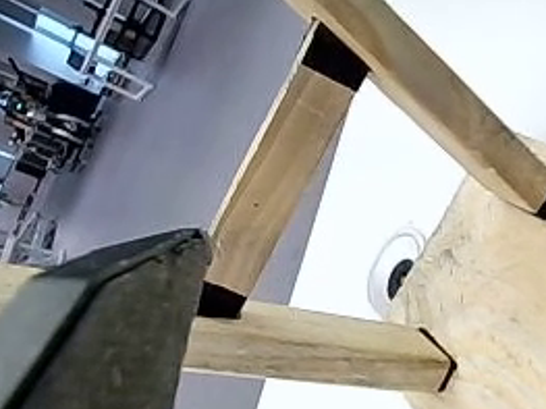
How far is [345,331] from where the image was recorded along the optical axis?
28.3cm

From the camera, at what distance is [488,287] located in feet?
0.95

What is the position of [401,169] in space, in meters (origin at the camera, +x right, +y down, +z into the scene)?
(0.087, -0.024, 0.422)

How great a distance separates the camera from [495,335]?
0.907 ft

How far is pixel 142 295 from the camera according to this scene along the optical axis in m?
0.09

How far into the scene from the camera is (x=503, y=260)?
29.0cm

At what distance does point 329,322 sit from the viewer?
0.932 ft

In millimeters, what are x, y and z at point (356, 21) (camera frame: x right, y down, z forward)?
(27, -60, 206)

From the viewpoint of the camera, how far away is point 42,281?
0.08m

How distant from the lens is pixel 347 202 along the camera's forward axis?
0.47 m

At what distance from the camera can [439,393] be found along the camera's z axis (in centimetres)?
29.4
